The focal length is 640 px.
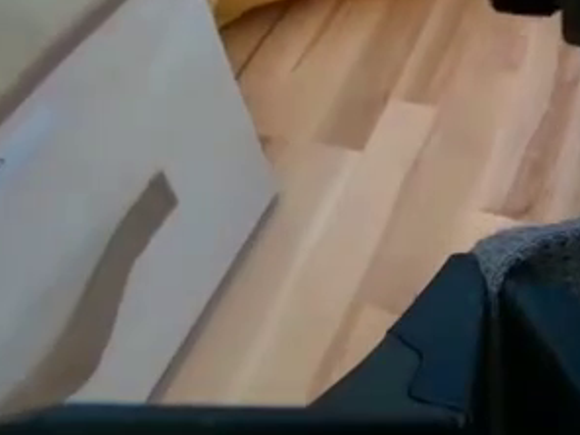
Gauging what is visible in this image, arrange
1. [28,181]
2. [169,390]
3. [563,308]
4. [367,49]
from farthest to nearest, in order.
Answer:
[367,49], [169,390], [28,181], [563,308]

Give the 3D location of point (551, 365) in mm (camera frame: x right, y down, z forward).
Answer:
(28, 16, 65)

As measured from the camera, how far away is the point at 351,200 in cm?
43.8

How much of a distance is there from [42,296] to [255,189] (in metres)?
0.16

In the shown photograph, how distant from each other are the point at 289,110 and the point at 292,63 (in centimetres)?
5.4

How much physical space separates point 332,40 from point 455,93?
0.13 m

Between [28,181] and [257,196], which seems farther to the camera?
[257,196]

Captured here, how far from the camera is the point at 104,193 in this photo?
0.29 m

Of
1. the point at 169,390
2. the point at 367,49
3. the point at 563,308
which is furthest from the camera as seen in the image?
the point at 367,49

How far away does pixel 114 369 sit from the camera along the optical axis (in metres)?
0.34

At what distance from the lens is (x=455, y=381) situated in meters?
0.06

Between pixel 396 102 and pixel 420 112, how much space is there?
0.070 feet

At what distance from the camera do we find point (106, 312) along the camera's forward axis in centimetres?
31.6

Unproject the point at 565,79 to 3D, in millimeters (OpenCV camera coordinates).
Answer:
(210, -105, 453)

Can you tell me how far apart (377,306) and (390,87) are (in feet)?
0.62

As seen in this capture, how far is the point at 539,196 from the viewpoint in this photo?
40.2cm

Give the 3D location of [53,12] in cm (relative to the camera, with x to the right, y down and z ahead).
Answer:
(-13.4, -11.9, 38.8)

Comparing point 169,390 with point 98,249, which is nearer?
point 98,249

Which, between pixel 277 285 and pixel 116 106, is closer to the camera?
pixel 116 106

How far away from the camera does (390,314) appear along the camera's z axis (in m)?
0.38

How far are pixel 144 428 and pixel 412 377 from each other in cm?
3.3

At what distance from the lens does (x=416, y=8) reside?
538mm

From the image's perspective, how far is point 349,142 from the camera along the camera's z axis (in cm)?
46.9
